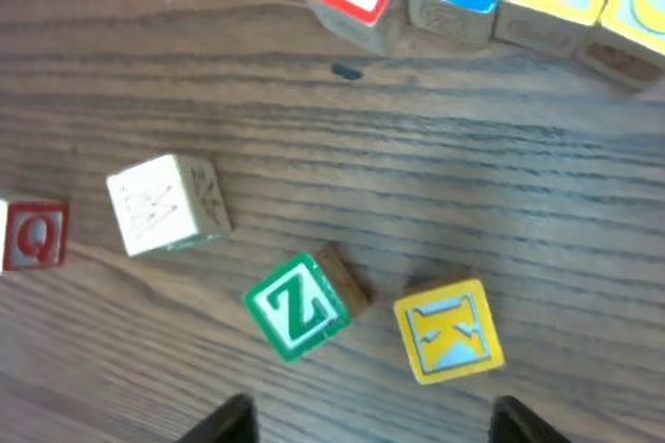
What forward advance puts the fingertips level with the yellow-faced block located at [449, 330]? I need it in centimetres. 5.2 cm more.
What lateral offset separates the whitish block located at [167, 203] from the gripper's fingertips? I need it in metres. Close to 0.074 m left.
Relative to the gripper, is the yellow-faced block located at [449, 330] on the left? No
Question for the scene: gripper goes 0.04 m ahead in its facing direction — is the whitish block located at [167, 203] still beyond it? Yes
